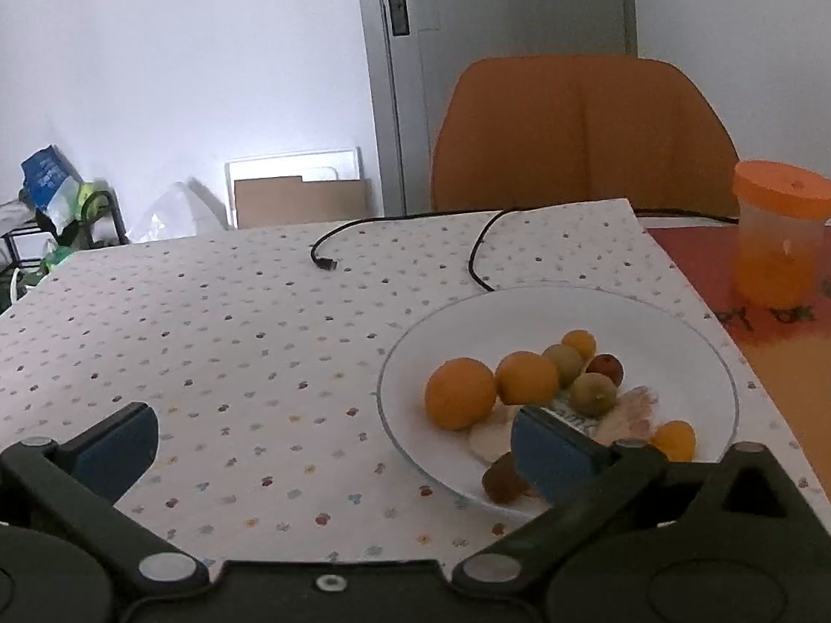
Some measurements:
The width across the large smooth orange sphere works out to 40 millimetres.
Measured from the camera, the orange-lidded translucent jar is 336 millimetres away.
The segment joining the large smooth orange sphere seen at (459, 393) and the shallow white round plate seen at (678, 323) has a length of 159 millimetres.
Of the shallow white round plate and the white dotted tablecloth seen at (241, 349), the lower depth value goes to the shallow white round plate.
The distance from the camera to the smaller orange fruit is 294 millimetres.
